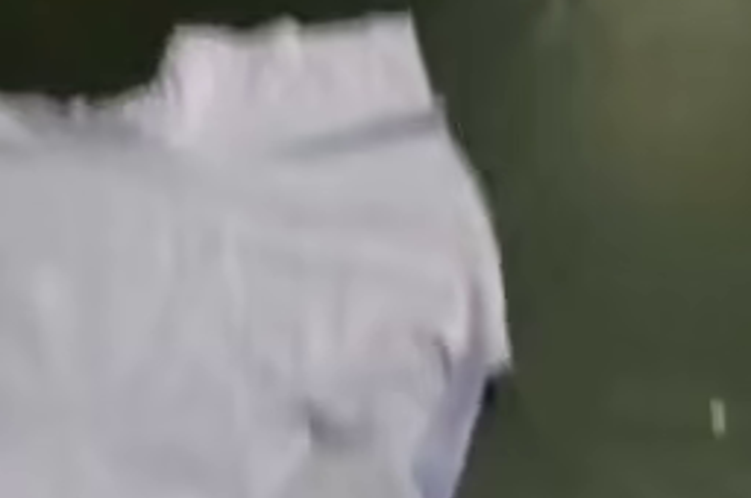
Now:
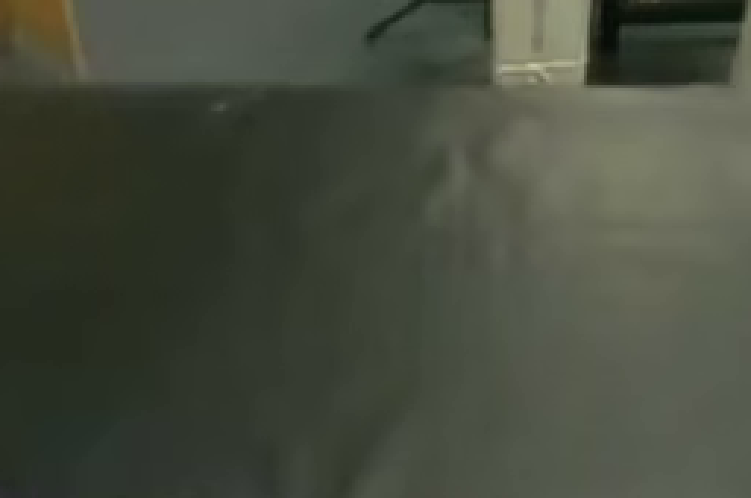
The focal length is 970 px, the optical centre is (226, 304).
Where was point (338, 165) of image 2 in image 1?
[456, 1]
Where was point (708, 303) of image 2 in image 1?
[747, 108]
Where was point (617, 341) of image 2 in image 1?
[675, 130]
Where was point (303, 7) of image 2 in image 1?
out of view
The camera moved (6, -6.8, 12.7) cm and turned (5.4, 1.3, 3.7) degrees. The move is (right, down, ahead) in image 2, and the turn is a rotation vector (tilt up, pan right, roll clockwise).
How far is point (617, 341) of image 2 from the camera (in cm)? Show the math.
Match in image 1: (675, 130)
Lens distortion: small
With the camera's turn undone = (675, 130) rotated by (-5.4, -1.3, -3.7) degrees = (634, 197)
Disparity in y = 197 - 341 = -144 px
Pixels from centre = 197 - 304 = -107 px
Depth = (focal length * move down - pixels from centre * move ahead) / disparity = (970 * (-6.8) - (-107) * 12.7) / (-144) = (-6596 - (-1358.9)) / (-144) = -5237.1 / (-144) = 36.4 cm
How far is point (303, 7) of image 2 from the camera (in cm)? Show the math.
Match in image 1: out of view, so can't triangulate
Estimated depth ~ 258.3 cm
